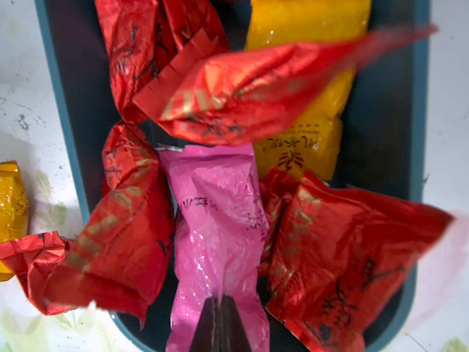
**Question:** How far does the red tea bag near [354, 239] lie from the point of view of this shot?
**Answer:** About 92 mm

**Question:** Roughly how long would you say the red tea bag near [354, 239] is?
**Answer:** About 74 mm

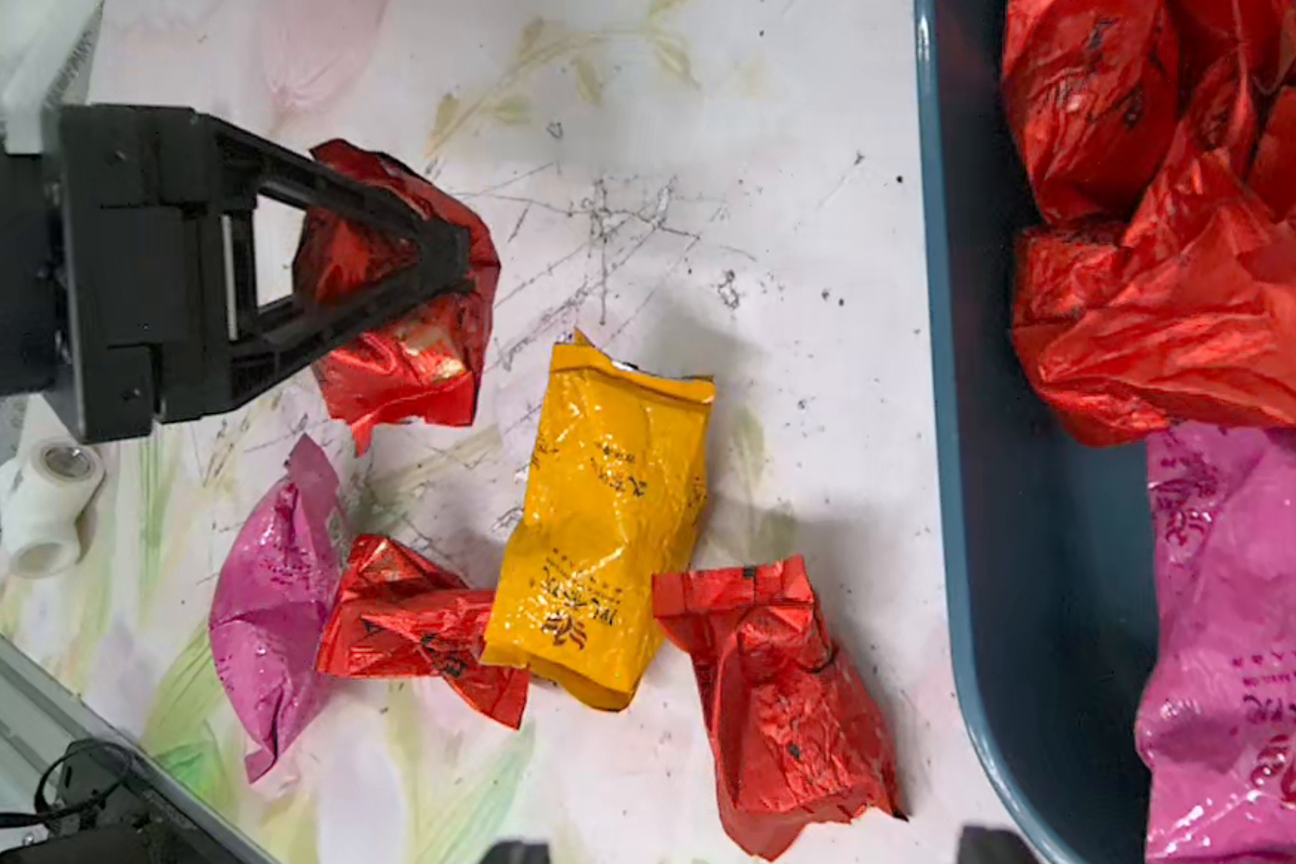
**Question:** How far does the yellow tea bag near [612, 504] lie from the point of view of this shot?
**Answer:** About 324 mm

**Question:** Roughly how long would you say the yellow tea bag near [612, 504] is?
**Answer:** About 102 mm

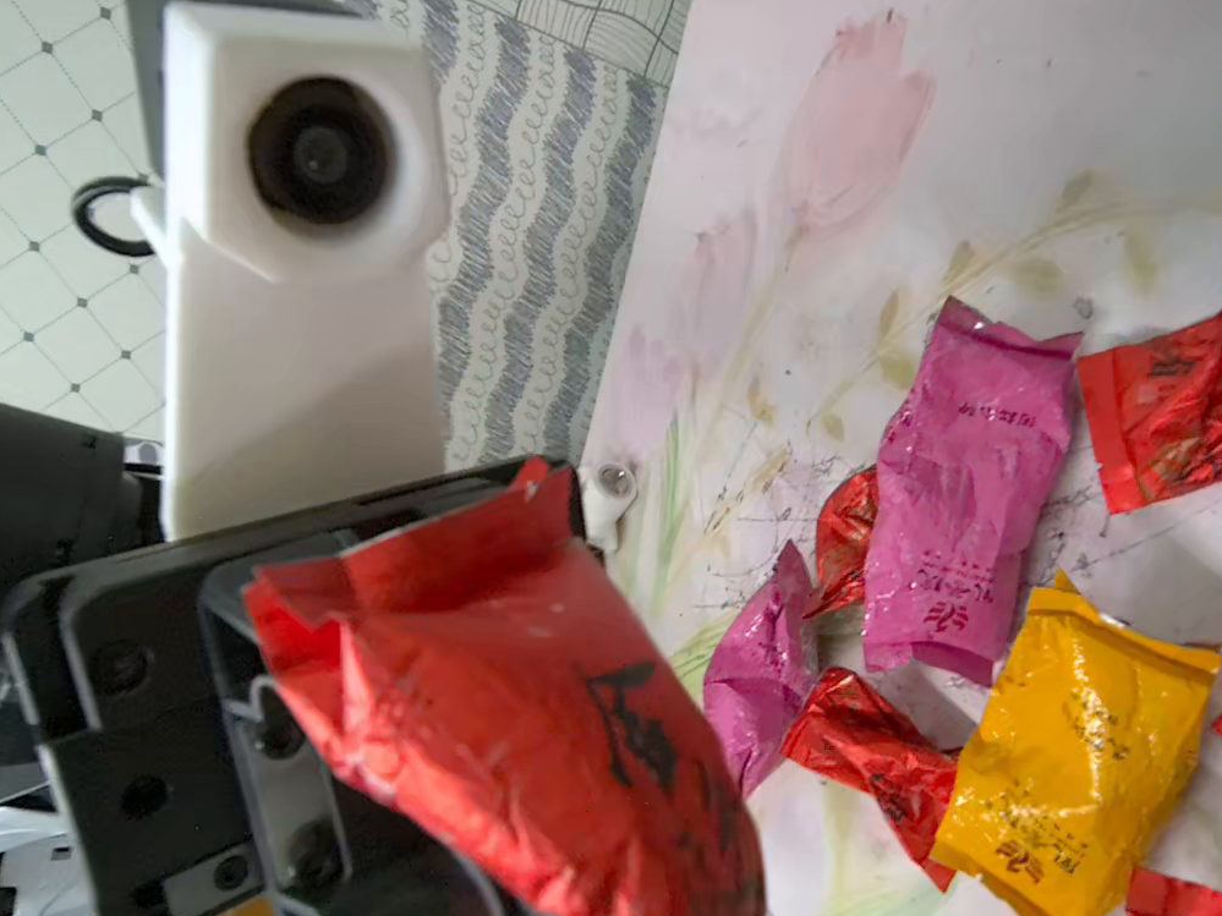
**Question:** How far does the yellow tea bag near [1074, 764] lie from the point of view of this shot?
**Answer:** About 262 mm

